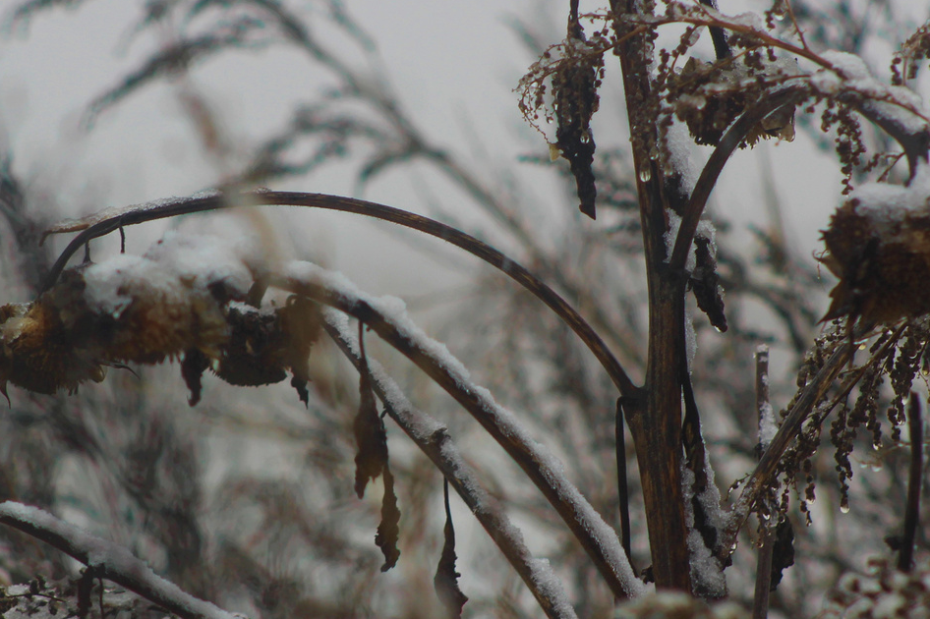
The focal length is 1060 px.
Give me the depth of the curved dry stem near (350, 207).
500 millimetres
